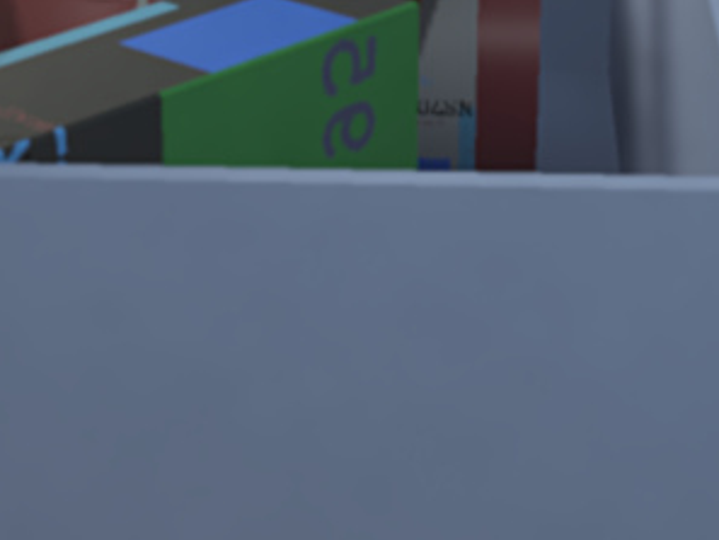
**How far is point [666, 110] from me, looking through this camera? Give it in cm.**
approx. 49.4 cm

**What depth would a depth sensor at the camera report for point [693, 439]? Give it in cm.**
approx. 34.8 cm

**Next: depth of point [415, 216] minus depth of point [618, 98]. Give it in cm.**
approx. -32.9 cm

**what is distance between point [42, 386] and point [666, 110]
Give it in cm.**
approx. 18.5 cm

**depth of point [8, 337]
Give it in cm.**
approx. 34.7 cm

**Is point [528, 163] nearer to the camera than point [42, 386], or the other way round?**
point [42, 386]

